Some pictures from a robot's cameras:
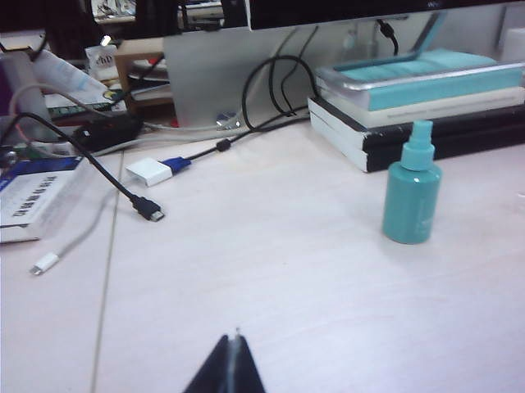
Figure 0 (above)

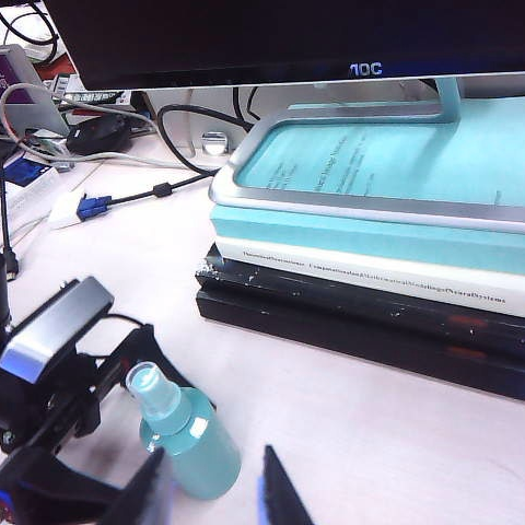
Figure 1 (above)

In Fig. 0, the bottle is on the right.
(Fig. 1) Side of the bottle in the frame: left.
